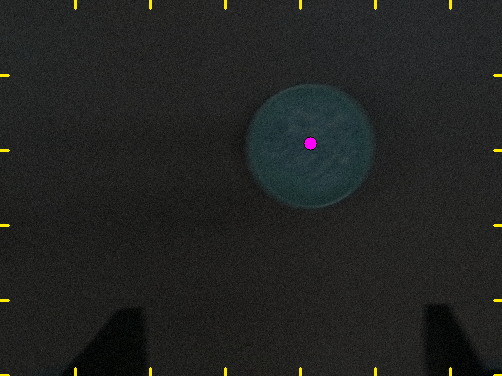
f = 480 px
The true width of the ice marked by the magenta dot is 97 mm.
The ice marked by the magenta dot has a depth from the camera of 539 mm.
